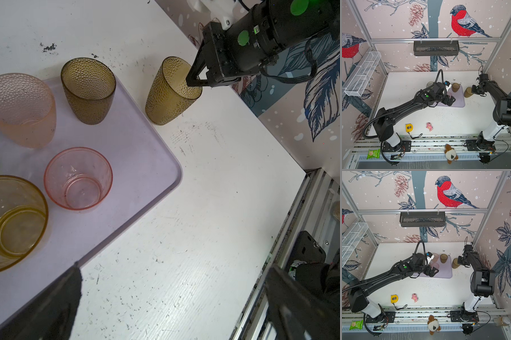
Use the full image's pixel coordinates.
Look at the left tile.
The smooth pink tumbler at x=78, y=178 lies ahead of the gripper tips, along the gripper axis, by 8 in.
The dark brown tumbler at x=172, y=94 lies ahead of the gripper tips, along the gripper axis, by 10 in.
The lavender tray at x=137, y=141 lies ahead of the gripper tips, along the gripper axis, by 11 in.
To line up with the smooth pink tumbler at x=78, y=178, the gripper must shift left.
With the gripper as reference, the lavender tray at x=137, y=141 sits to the left.
